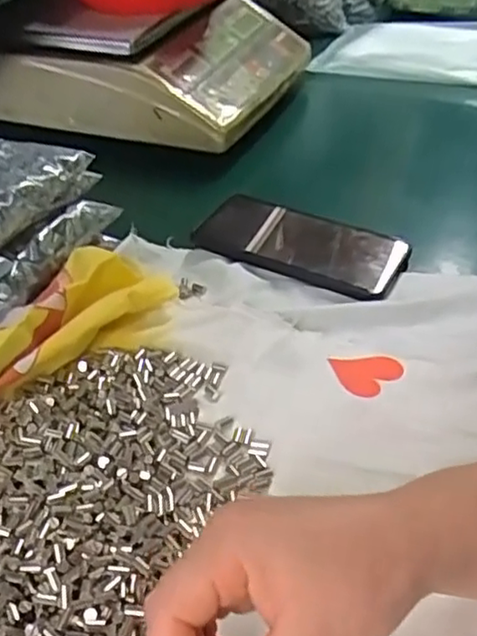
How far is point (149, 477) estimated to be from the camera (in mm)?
356

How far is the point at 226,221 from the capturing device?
1.825ft

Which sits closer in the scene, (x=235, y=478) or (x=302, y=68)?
(x=235, y=478)

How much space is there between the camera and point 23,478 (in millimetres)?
337

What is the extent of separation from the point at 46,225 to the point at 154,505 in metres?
0.235

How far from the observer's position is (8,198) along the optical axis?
43.6cm

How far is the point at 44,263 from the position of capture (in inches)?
18.27

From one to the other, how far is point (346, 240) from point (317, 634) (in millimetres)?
371

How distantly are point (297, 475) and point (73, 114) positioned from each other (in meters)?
0.499

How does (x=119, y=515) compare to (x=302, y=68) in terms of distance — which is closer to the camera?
(x=119, y=515)

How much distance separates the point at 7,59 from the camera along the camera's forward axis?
2.310ft

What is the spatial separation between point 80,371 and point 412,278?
255 mm

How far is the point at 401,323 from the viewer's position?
471mm

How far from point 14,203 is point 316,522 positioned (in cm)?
31.4

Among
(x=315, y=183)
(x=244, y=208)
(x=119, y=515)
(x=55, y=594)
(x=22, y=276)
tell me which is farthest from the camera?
(x=315, y=183)

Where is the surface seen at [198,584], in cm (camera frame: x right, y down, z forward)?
(-1.3, 9.0, 20.7)

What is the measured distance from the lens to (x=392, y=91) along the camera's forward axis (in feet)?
2.730

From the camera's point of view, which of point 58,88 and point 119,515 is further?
point 58,88

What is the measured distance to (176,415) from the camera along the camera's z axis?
40.1 cm

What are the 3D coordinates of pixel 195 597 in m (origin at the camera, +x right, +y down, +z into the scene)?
(-0.014, 0.094, 0.206)

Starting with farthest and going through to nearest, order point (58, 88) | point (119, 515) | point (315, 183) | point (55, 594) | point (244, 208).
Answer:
point (315, 183) > point (58, 88) > point (244, 208) > point (119, 515) > point (55, 594)

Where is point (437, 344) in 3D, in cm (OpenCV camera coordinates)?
(13.4, 2.0, 45.2)

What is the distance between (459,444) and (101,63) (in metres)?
0.496
